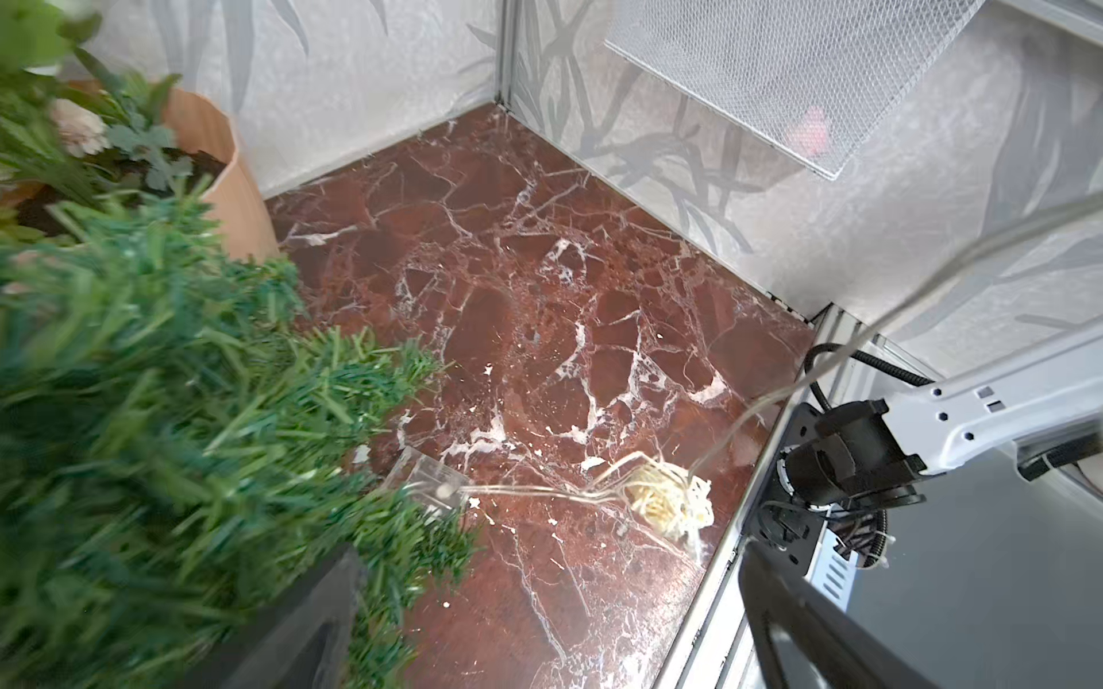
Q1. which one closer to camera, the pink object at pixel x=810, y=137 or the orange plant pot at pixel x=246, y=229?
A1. Between the pink object at pixel x=810, y=137 and the orange plant pot at pixel x=246, y=229, the one that comes first in depth is the orange plant pot.

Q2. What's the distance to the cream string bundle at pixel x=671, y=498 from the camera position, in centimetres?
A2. Along the camera's viewing axis, the cream string bundle at pixel x=671, y=498 is 42.5 centimeters out.

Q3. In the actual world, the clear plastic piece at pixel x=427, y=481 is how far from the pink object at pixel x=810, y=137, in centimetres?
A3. The segment joining the clear plastic piece at pixel x=427, y=481 and the pink object at pixel x=810, y=137 has a length of 55.0 centimeters.

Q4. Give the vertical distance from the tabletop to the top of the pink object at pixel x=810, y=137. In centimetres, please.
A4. The top of the pink object at pixel x=810, y=137 is 22.7 centimeters above the tabletop.

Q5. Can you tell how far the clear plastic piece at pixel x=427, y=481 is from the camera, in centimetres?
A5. Measured from the camera, the clear plastic piece at pixel x=427, y=481 is 37.8 centimeters away.

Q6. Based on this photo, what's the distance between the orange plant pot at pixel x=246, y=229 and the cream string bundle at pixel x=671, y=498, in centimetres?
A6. The direct distance between the orange plant pot at pixel x=246, y=229 and the cream string bundle at pixel x=671, y=498 works out to 48.6 centimeters.

